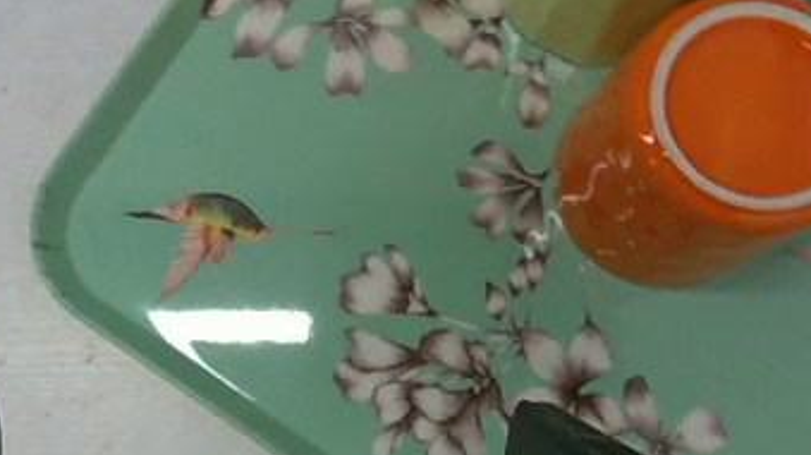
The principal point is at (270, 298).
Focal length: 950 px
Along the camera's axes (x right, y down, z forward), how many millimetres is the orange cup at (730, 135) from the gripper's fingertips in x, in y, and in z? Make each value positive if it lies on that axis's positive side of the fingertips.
(149, -71, 148)

